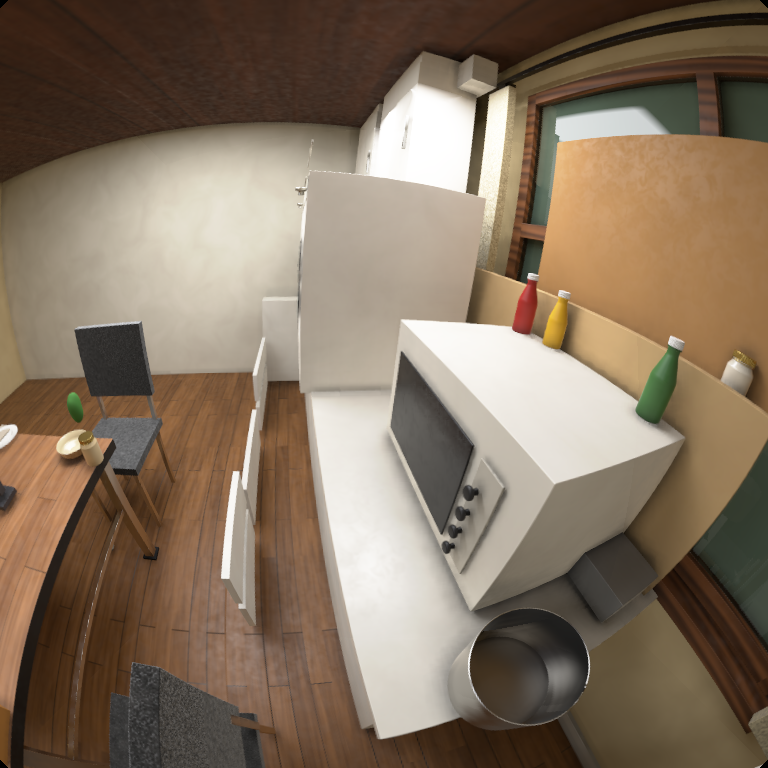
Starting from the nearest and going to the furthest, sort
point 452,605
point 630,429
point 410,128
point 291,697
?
1. point 630,429
2. point 452,605
3. point 291,697
4. point 410,128

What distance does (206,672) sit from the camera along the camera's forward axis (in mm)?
827

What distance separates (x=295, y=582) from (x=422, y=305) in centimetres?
140.6

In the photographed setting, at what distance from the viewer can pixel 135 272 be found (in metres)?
2.437

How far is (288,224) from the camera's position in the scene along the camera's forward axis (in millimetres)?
2693

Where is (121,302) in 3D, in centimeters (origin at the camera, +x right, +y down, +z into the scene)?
(-272.3, -84.5, 251.4)

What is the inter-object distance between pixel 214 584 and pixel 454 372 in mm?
1549

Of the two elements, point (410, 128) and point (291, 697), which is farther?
point (410, 128)

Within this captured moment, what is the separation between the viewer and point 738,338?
1.231 ft

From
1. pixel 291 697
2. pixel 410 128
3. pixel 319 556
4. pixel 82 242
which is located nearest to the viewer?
pixel 291 697

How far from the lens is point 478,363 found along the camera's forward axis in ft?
2.077

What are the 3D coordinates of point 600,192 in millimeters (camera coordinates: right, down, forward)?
(639, -565, 688)

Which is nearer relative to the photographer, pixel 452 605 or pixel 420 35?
pixel 452 605

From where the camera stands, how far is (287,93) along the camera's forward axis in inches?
61.39

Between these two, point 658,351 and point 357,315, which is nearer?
point 658,351

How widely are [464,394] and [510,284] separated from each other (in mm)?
688

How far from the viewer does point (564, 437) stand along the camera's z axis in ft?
1.371

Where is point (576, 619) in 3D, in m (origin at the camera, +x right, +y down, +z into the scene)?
(0.397, 0.486, 0.459)

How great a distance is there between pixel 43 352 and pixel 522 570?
4817mm

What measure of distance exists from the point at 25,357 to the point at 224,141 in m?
3.611

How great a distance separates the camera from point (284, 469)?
6.825 feet

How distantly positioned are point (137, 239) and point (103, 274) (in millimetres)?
557

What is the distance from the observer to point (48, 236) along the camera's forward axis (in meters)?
1.852
